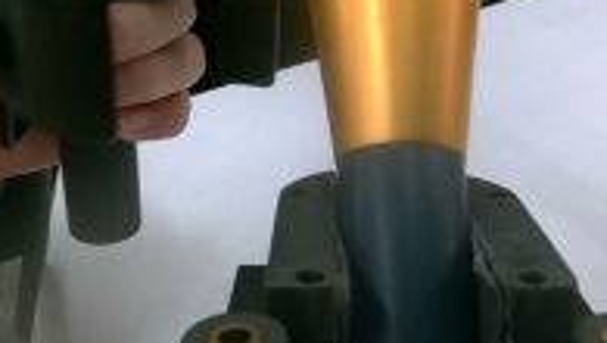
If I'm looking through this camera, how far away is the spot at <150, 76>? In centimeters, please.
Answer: approximately 19.3 cm
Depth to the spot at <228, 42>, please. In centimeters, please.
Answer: approximately 20.2 cm
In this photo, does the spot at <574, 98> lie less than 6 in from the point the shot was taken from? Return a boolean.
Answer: false
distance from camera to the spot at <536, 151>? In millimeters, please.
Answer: approximately 335 mm
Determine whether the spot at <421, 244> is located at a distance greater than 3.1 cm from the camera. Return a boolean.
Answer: true
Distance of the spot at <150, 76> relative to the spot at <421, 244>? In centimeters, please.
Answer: approximately 13.6 cm
